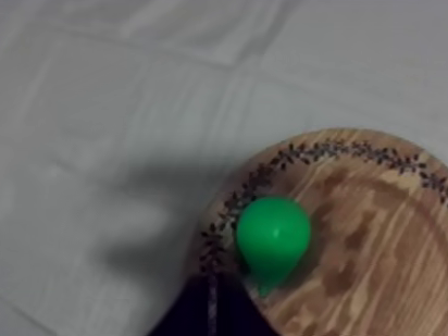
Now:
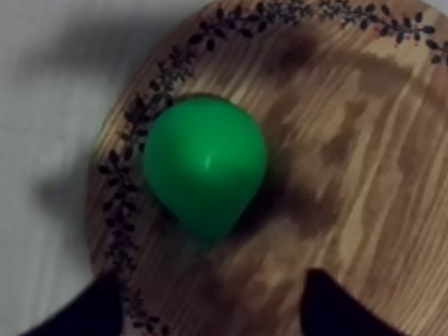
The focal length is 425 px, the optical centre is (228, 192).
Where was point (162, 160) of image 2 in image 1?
[250, 228]
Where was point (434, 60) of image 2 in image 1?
[424, 185]
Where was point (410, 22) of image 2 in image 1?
[410, 160]
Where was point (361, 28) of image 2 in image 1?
[378, 163]
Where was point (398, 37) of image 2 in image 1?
[401, 170]
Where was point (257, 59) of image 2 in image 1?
[311, 177]
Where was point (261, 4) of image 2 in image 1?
[317, 144]
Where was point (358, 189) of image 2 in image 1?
[367, 267]
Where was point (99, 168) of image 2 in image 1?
[201, 233]
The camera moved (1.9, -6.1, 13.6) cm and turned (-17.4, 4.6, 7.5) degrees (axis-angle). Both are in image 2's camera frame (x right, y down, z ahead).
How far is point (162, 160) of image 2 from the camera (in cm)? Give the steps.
Same point in image 1: (250, 228)
Lens distortion: small
Without the rotation = (250, 228) rotated by (17.4, -4.6, -7.5) degrees = (212, 97)
Disparity in y = 97 - 160 = -63 px
Pixels from centre = 97 - 192 = -95 px
Depth = (focal length * move down - pixels from centre * move ahead) / disparity = (425 * (-6.1) - (-95) * 13.6) / (-63) = (-2592.5 - (-1292)) / (-63) = -1300.5 / (-63) = 20.6 cm
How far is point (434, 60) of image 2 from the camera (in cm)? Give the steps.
Same point in image 1: (424, 185)
Lens distortion: too large to triangulate
Depth by eye: about 23.4 cm
